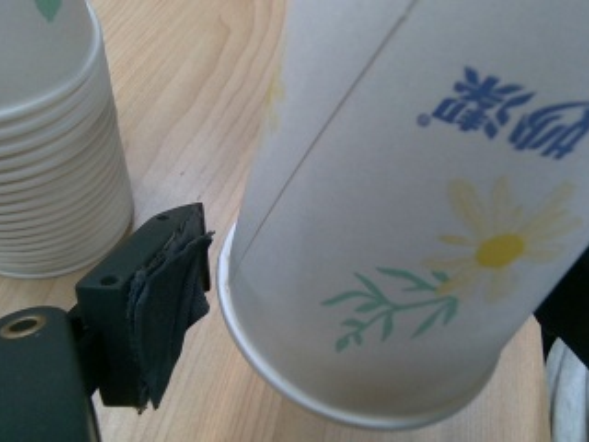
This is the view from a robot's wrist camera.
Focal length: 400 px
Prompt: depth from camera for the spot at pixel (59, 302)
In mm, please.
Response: Maybe 176 mm.

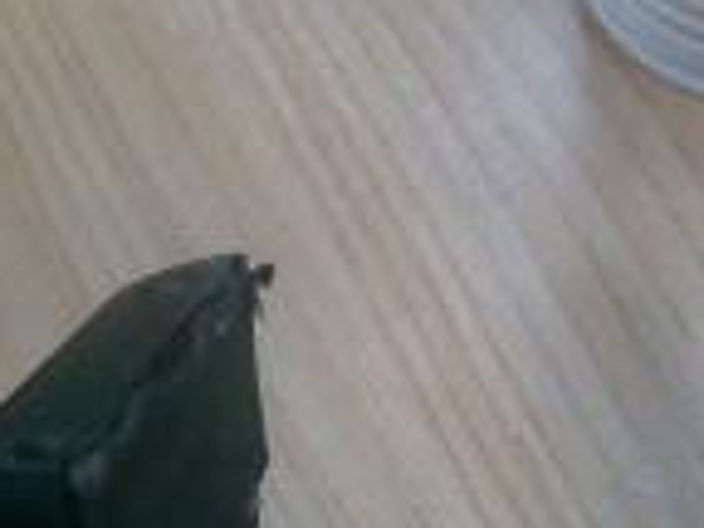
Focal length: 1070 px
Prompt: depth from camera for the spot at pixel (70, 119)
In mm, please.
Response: Maybe 194 mm.

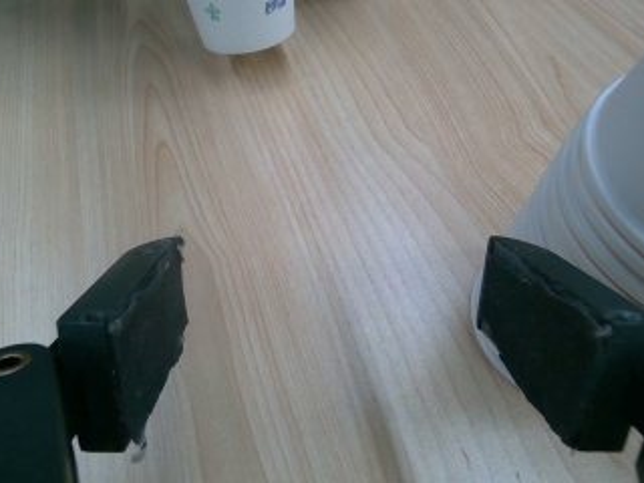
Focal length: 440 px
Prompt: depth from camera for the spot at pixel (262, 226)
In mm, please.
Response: Maybe 206 mm.

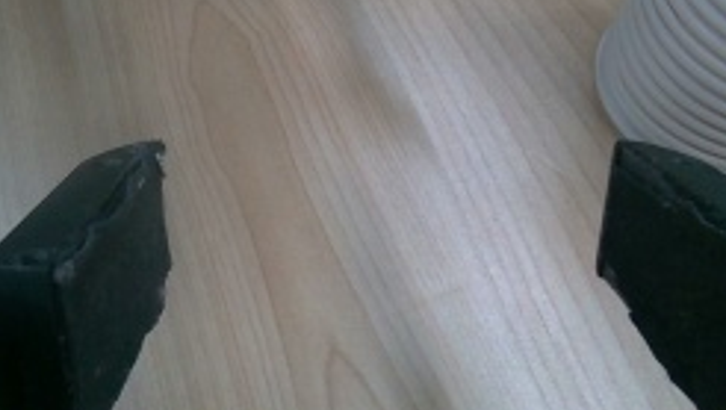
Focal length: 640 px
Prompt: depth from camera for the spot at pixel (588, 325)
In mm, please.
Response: Maybe 176 mm.

